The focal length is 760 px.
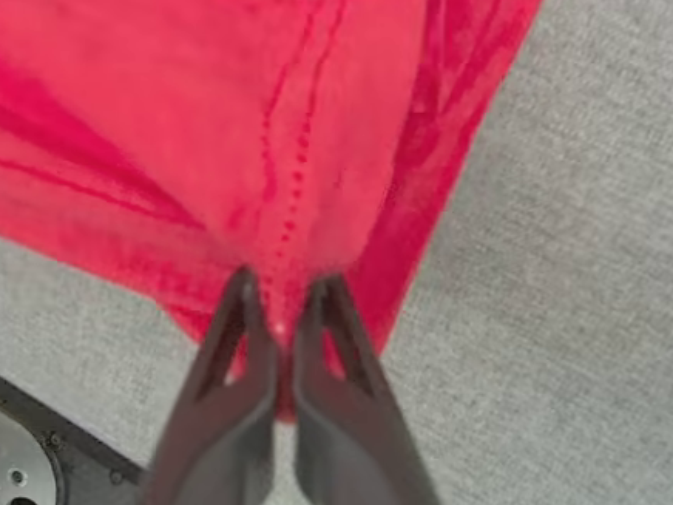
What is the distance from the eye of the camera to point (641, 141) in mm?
158

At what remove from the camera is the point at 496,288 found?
0.170m

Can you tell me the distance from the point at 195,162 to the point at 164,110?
1.3 cm

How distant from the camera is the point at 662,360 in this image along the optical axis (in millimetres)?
167

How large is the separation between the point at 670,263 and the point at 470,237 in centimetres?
4.0

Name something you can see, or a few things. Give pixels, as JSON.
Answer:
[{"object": "red hem", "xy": [332, 178]}]

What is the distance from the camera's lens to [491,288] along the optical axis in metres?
0.170

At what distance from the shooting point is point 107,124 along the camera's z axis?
0.156m

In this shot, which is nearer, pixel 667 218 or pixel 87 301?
pixel 667 218

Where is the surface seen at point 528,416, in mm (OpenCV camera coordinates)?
(42, 36, 176)

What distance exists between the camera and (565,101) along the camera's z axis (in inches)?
6.23

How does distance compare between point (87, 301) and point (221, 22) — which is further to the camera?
point (87, 301)

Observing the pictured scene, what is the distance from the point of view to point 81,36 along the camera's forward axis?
156 mm

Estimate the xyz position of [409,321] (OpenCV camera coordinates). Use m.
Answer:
(0.016, 0.016, 0.175)

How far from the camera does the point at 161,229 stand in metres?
0.165

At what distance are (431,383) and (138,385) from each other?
7.6 centimetres

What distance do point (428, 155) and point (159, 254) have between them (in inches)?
2.44
